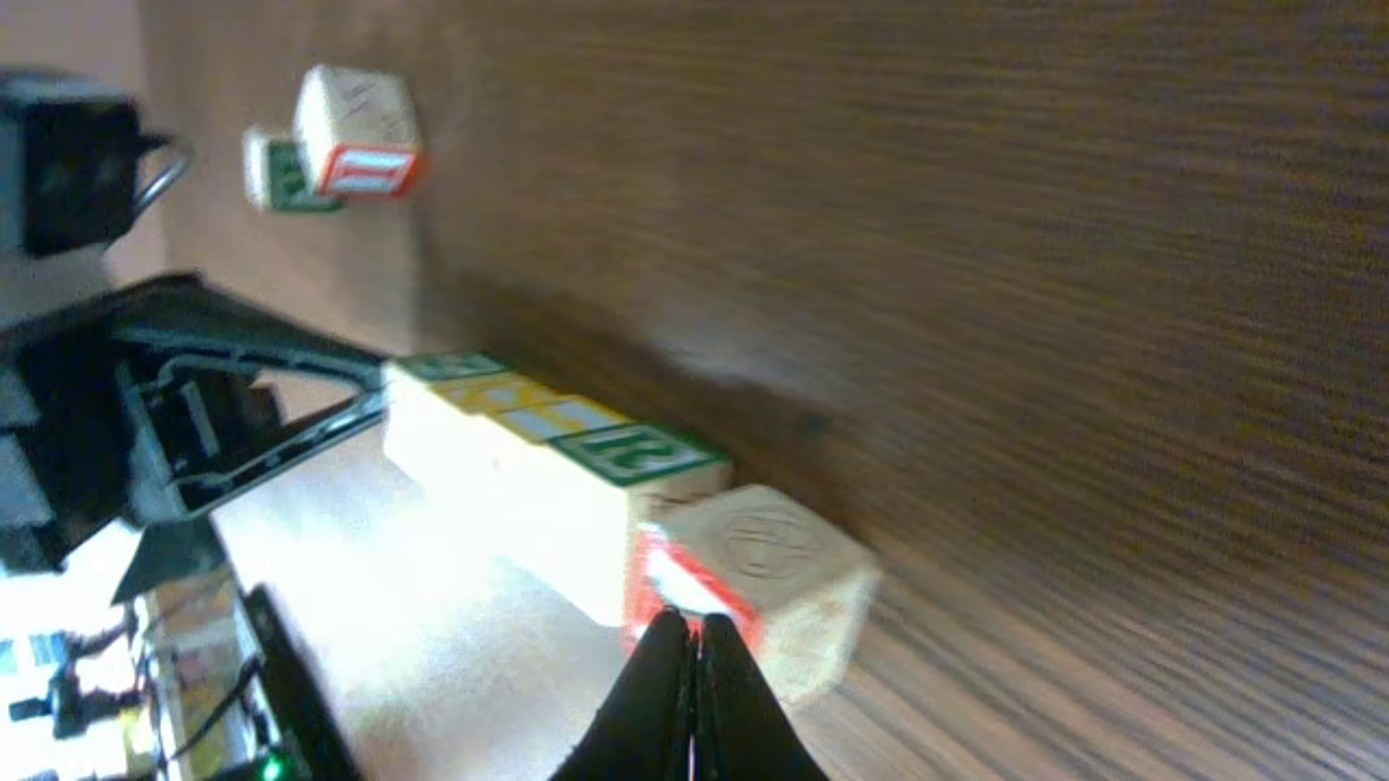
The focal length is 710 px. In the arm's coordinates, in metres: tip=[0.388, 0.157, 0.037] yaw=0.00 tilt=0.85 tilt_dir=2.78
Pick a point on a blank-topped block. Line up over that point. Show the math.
Blank-topped block: pixel (745, 556)
Spot straight below the gripper: (808, 589)
Error right in the image ≈ -0.012 m
Error up in the image ≈ 0.003 m
Image right, in the arm's axes = (cos(yaw), sin(yaw)) = (cos(0.00), sin(0.00)) = (1.000, 0.000)
Image up, in the arm's axes = (-sin(yaw), cos(yaw)) = (0.000, 1.000)
Move = error right * image right + error up * image up = -0.012 * (1.000, 0.000) + 0.003 * (0.000, 1.000) = (-0.012, 0.003) m
Target = tip + move = (0.388, 0.157) + (-0.012, 0.003) = (0.376, 0.160) m
Length of the move = sqrt((-0.012)^2 + 0.003^2) = 0.012 m
Already lined up (within 0.02 m)? 0.012 < 0.02, so yes
